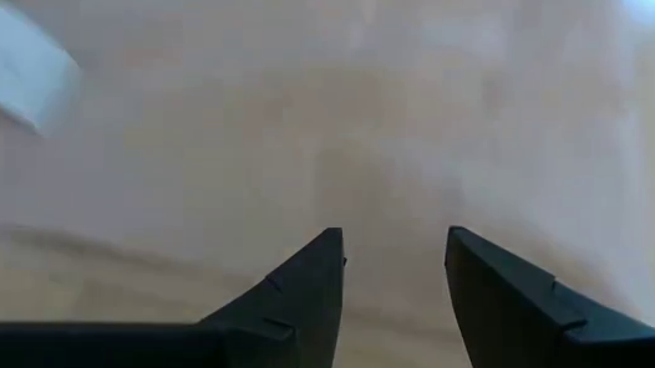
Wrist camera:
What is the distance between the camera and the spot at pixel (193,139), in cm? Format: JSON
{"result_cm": 14.3}
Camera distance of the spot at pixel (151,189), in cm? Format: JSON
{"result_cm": 13.6}
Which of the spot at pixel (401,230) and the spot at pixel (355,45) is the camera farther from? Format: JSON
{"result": "spot at pixel (355,45)"}
